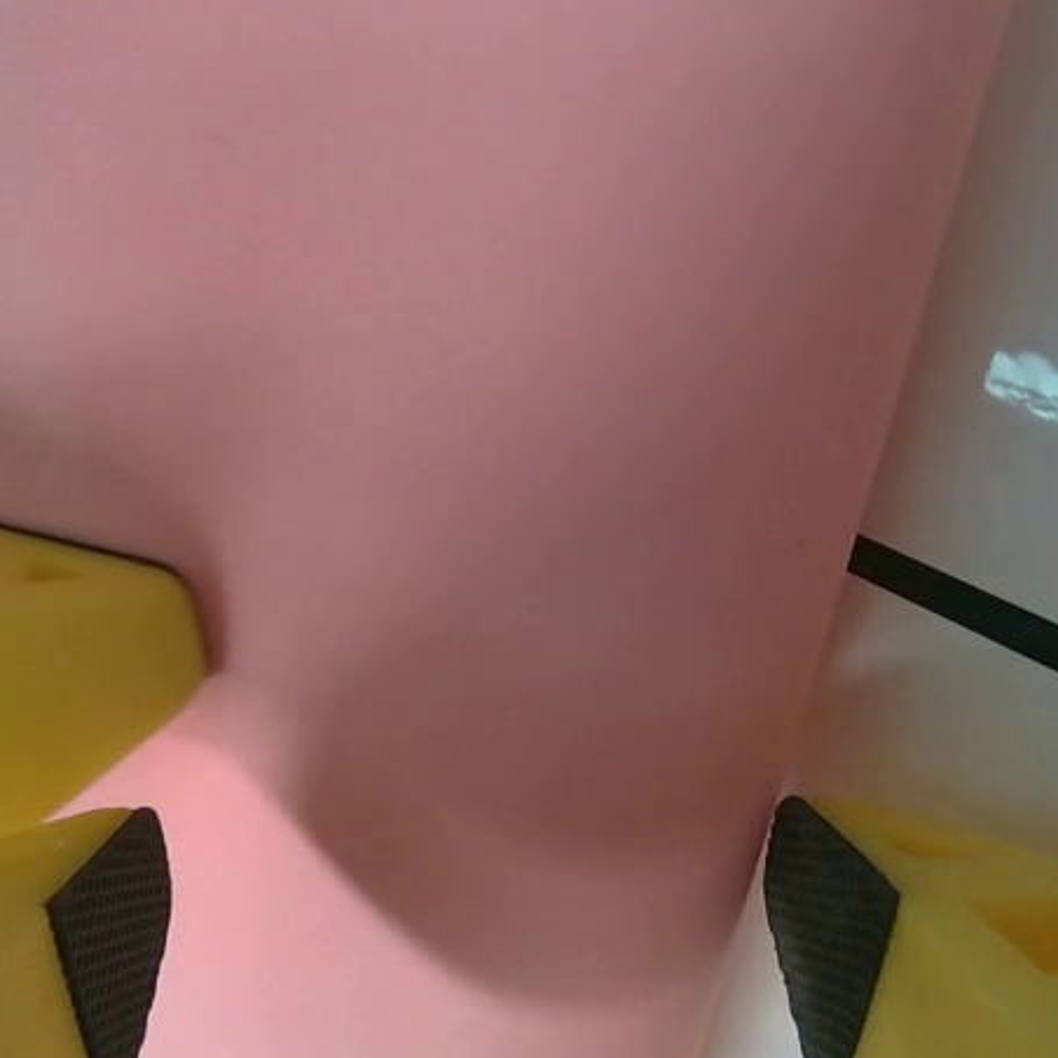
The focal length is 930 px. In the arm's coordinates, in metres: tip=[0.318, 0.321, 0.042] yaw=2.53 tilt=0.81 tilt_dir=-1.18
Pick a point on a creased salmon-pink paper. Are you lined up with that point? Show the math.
Creased salmon-pink paper: at (450, 296)
Where the gripper would land if it went straight down: (510, 829)
Offset right in the picture ≈ 0.004 m
Offset up in the picture ≈ 0.054 m
Picture right, in the arm's axes = (cos(yaw), sin(yaw)) = (cos(2.53), sin(2.53)) = (-0.819, 0.574)
Picture up, in the arm's axes = (-sin(yaw), cos(yaw)) = (-0.574, -0.819)
Move = offset right × picture right + offset up × picture up = 0.004 × (-0.819, 0.574) + 0.054 × (-0.574, -0.819) = (-0.034, -0.042) m
New position = tip + move = (0.318, 0.321) + (-0.034, -0.042) = (0.284, 0.279) m
Distance to move = √((-0.034)² + (-0.042)²) = 0.054 m
Lined up (within 0.02 m)? 0.054 ≥ 0.02, so no
